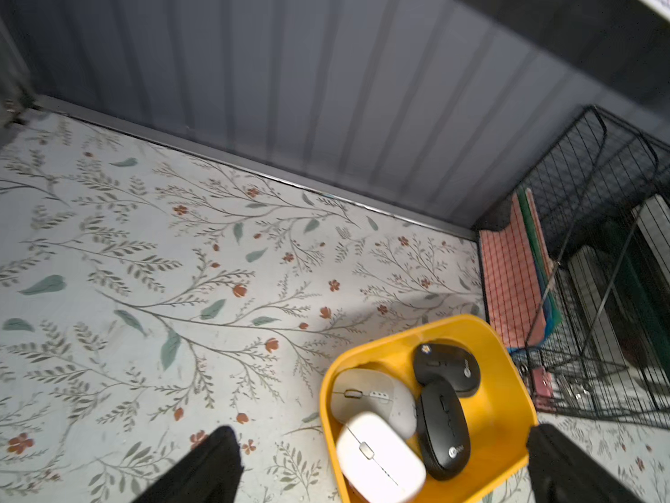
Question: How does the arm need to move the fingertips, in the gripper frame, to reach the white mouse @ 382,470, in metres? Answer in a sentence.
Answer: I can touch the white mouse @ 382,470 with my fingertips by moving 0.002 m to the right, 0.197 m down and 0.110 m forward.

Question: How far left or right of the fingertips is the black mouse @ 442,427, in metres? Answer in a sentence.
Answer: Relative to the jaws, the side-to-side position of the black mouse @ 442,427 is 0.068 m to the right.

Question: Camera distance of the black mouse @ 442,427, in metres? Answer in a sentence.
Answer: The estimated depth of the black mouse @ 442,427 from the camera is 0.329 m.

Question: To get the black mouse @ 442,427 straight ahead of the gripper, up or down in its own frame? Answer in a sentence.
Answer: To aim directly at the black mouse @ 442,427, the end effector must shift, in its own frame, down.

